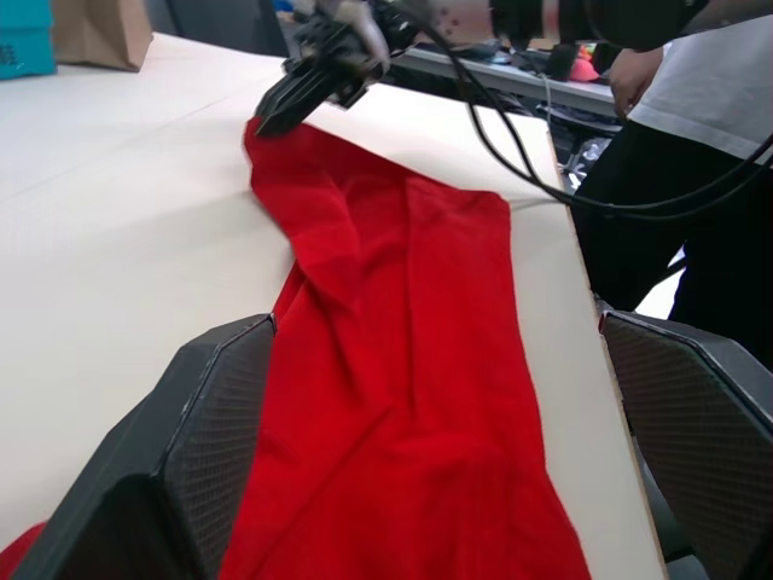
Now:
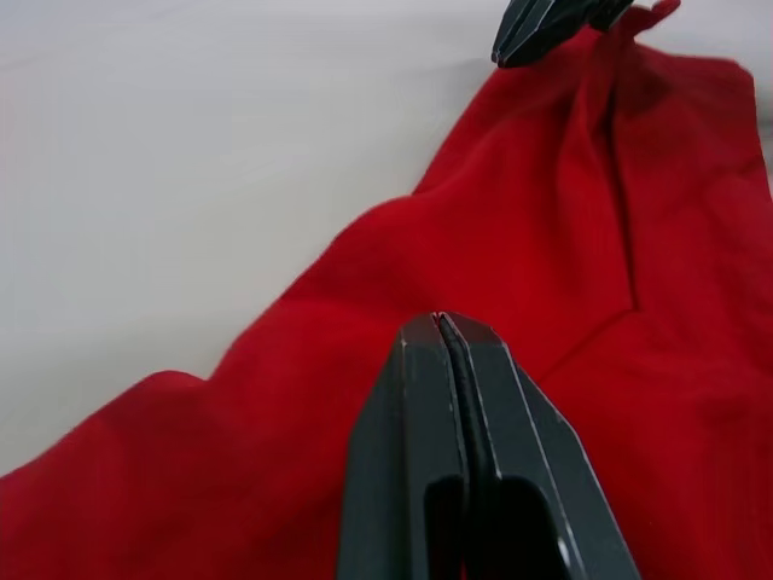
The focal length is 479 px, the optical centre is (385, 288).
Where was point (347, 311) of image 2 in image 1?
hidden
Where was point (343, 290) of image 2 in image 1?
hidden
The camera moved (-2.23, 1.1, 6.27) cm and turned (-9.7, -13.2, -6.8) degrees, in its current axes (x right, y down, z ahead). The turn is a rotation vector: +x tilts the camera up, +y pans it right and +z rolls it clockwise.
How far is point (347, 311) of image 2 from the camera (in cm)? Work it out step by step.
In image 1: hidden, so can't triangulate
Depth ≈ 11.9 cm
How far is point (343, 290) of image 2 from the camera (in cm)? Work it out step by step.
In image 1: hidden, so can't triangulate
Depth ≈ 12.5 cm
